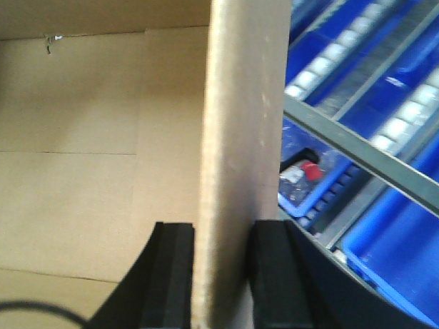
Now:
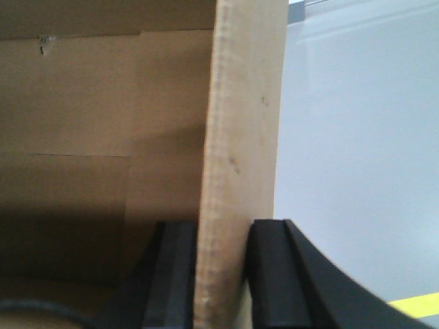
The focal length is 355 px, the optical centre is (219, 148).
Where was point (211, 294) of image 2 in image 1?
[208, 294]
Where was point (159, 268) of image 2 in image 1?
[156, 268]
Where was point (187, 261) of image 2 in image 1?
[184, 261]
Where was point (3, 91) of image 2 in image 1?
[13, 94]
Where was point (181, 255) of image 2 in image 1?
[179, 254]
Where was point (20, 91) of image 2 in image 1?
[29, 94]
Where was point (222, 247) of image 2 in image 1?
[219, 247]
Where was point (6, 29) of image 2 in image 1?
[16, 33]
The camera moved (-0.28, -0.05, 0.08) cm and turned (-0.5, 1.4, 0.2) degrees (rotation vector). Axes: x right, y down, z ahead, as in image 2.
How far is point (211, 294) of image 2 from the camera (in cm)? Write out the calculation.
In image 1: (208, 294)
Lens distortion: small
Corrected for the turn = (208, 294) rotated by (0.5, -1.4, -0.2) degrees = (200, 291)
Disparity in x = 200 - 211 = -11 px
Pixels from centre = 200 - 219 = -19 px
Depth = (focal length * move right - pixels from centre * move ahead) / disparity = (355 * (-0.28) - (-19) * 0.08) / (-11) = (-99.4 - (-1.52)) / (-11) = -97.88 / (-11) = 8.9 cm
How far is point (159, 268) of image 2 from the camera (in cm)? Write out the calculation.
In image 1: (156, 268)
Lens distortion: small
Corrected for the turn = (156, 268) rotated by (0.5, -1.4, -0.2) degrees = (148, 265)
Disparity in x = 148 - 159 = -11 px
Pixels from centre = 148 - 219 = -71 px
Depth = (focal length * move right - pixels from centre * move ahead) / disparity = (355 * (-0.28) - (-71) * 0.08) / (-11) = (-99.4 - (-5.68)) / (-11) = -93.72 / (-11) = 8.5 cm
